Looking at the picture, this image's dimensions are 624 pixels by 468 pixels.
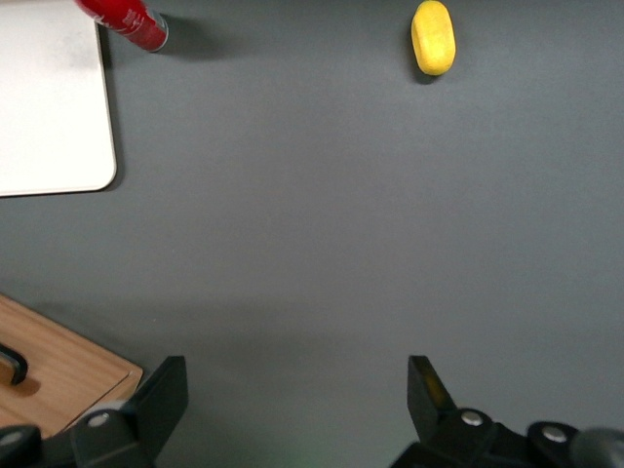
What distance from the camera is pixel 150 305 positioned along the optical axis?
568mm

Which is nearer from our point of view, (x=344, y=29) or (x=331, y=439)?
(x=344, y=29)

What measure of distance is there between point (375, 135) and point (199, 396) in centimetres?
47.8

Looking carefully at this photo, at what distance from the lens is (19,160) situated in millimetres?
542

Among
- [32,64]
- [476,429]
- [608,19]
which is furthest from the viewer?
[32,64]

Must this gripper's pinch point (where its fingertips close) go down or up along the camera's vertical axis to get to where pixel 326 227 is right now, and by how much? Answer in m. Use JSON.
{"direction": "up", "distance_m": 0.063}

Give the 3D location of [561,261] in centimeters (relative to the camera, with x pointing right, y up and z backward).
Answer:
(35.0, -3.9, -53.2)

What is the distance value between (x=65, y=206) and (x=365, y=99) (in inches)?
18.04

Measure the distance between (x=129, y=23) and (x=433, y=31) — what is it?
1.181ft

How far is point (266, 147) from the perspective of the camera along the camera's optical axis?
1.721 feet

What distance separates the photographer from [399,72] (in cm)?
49.7

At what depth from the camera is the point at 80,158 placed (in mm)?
537

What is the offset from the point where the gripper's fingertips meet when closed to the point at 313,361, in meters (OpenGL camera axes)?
(0.005, -0.140, -0.418)

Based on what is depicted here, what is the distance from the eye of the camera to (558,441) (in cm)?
8.4

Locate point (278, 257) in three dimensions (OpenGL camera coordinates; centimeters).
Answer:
(-5.5, -3.4, -55.0)

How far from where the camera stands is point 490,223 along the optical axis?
1.728ft

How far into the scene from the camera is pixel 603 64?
48.3 centimetres

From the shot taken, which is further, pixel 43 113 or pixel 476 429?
pixel 43 113

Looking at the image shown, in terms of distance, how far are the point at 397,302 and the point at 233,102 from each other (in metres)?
0.368

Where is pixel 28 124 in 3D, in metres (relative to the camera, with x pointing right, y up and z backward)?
(-0.412, 0.158, -0.533)

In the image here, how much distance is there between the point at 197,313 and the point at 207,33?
1.309 ft

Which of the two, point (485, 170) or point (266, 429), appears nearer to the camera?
point (485, 170)

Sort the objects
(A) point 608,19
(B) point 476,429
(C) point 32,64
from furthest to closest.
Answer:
(C) point 32,64 → (A) point 608,19 → (B) point 476,429

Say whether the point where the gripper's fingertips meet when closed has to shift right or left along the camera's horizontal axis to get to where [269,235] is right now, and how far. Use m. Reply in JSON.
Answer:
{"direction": "left", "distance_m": 0.058}

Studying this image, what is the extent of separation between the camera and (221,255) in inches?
21.73

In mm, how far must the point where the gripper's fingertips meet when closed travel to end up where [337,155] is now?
401

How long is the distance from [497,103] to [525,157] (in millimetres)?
82
